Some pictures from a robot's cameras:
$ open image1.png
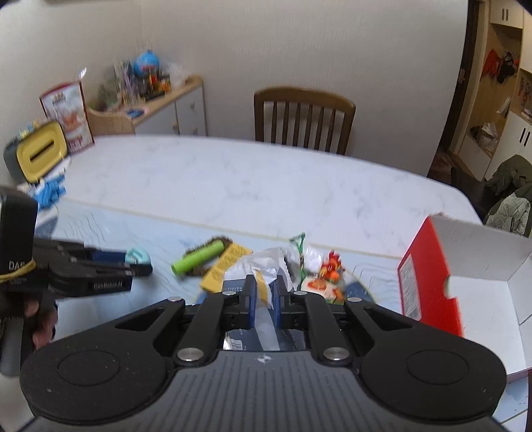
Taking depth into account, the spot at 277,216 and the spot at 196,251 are fifteen centimetres apart.
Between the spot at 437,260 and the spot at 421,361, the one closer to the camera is the spot at 421,361.
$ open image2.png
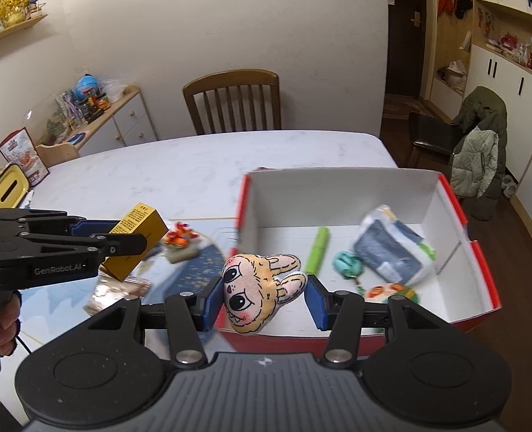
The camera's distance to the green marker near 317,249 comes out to thirty-five centimetres.
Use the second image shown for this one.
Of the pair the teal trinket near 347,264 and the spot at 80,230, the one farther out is the teal trinket near 347,264.
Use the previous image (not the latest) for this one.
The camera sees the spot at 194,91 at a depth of one hundred four centimetres.
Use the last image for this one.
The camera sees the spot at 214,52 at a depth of one hundred one centimetres.
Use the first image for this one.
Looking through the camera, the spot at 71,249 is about twenty-one centimetres away.
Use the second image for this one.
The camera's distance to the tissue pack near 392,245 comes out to thirty centimetres.
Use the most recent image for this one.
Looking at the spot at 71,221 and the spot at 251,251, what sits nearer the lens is the spot at 71,221.
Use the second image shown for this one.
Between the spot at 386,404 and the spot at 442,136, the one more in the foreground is the spot at 386,404.
